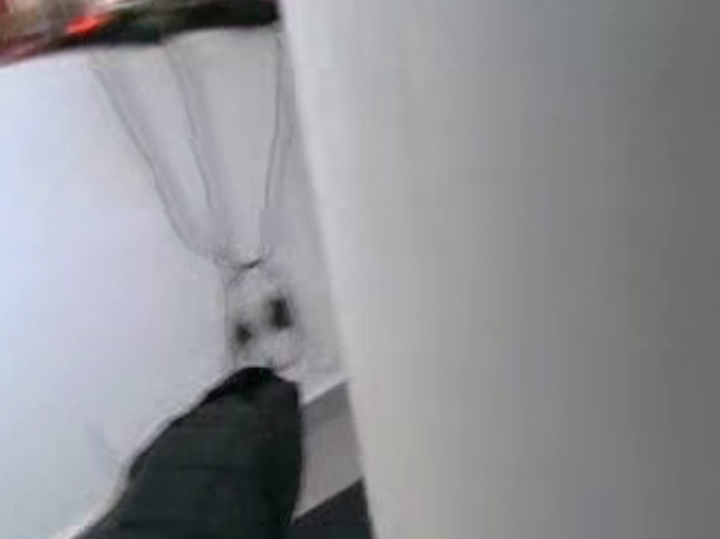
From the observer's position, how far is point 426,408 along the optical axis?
0.057 m

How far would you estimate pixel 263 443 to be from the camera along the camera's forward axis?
84mm

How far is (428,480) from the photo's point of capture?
5.8cm

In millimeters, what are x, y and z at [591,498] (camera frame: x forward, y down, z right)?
(53, 14, 14)

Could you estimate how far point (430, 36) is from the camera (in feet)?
0.159

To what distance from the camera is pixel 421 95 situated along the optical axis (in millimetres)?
50

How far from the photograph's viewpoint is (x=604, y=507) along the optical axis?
53 mm

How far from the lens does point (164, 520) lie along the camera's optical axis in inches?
2.79

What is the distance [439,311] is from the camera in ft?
0.178

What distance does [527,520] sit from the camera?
0.180 feet
